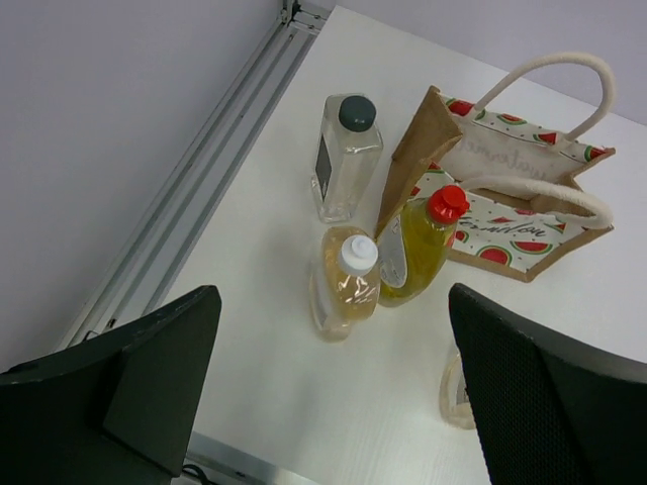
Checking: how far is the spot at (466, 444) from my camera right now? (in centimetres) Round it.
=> I'd say 44 cm.
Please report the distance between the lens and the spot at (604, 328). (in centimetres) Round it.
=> Roughly 52 cm from the viewpoint.
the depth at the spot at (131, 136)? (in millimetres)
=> I'd estimate 442 mm.
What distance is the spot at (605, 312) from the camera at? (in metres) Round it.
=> It's about 0.52 m away.
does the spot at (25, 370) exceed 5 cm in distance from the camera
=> Yes.
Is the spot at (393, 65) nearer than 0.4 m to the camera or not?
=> No.
